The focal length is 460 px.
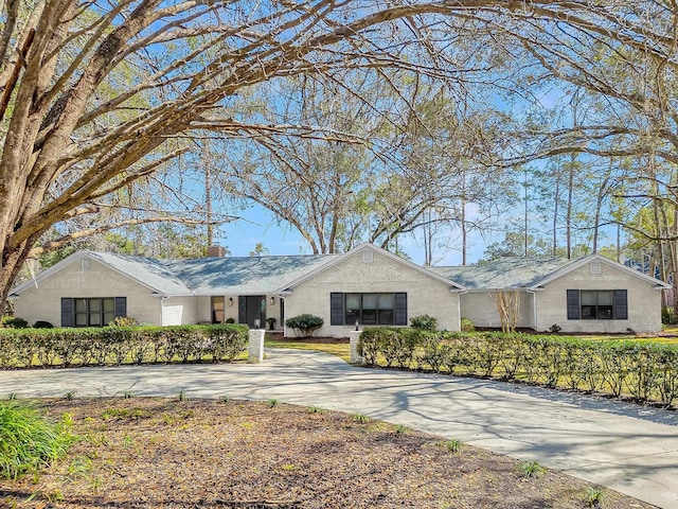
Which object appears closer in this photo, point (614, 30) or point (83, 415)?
point (614, 30)

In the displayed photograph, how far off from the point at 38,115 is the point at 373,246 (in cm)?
1694

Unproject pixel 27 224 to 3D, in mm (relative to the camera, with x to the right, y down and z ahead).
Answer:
(-2744, -266, 4055)

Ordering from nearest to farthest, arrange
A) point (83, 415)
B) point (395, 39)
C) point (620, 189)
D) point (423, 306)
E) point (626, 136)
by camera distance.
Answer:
point (395, 39) → point (83, 415) → point (626, 136) → point (620, 189) → point (423, 306)

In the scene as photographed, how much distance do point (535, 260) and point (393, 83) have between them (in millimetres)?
22770

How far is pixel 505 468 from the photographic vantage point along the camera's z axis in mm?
4910

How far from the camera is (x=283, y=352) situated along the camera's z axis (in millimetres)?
15945

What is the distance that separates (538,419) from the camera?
7.08 m

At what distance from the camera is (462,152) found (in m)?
6.61

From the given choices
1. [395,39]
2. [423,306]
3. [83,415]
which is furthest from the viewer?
[423,306]

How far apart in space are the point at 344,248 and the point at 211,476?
32.3 m

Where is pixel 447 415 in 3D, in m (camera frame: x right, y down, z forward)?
(1.73, 2.55, 7.32)

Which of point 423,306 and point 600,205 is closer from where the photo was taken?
point 600,205

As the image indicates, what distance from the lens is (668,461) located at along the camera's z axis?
5180 mm

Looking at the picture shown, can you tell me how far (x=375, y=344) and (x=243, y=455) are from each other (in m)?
7.50

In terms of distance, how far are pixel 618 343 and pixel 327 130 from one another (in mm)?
7428

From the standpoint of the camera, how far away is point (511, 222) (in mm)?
11836

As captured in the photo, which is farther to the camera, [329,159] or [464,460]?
[329,159]

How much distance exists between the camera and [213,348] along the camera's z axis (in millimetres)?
13555

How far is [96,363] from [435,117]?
1203cm

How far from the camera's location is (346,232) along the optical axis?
109ft

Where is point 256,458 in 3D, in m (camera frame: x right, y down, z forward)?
(-0.90, 2.23, 5.05)

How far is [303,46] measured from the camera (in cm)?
447
